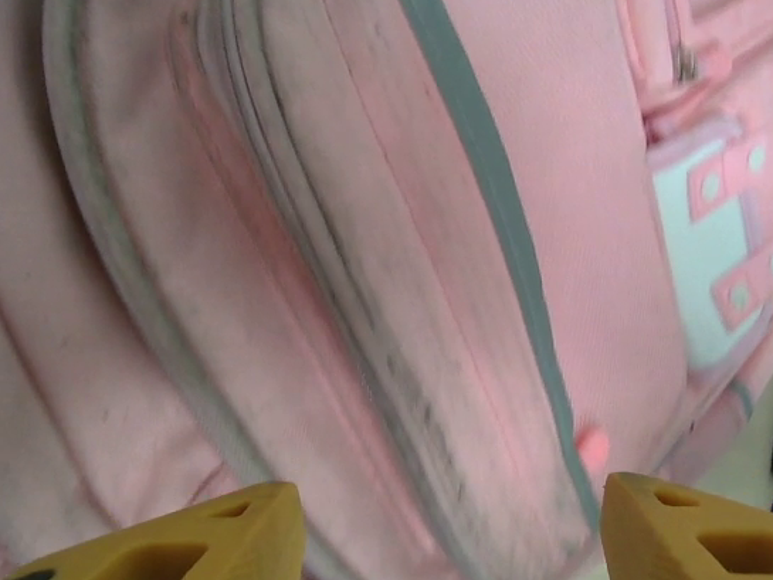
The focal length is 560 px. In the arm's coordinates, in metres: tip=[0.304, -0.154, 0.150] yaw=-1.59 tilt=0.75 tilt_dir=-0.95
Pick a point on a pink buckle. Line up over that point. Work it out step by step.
Pink buckle: at (749, 287)
Where the gripper would land: (314, 427)
Offset right in the picture ~ 0.227 m
Offset up in the picture ~ 0.033 m
Picture right, in the arm's axes = (cos(yaw), sin(yaw)) = (cos(-1.59), sin(-1.59)) = (-0.019, -1.000)
Picture up, in the arm's axes = (-sin(yaw), cos(yaw)) = (1.000, -0.019)
Move = offset right * picture right + offset up * picture up = 0.227 * (-0.019, -1.000) + 0.033 * (1.000, -0.019) = (0.029, -0.228) m
New position = tip + move = (0.304, -0.154) + (0.029, -0.228) = (0.333, -0.382) m
Distance to move = sqrt(0.029**2 + (-0.228)**2) = 0.230 m
Lined up to begin with (within 0.02 m)? 0.230 >= 0.02, so no
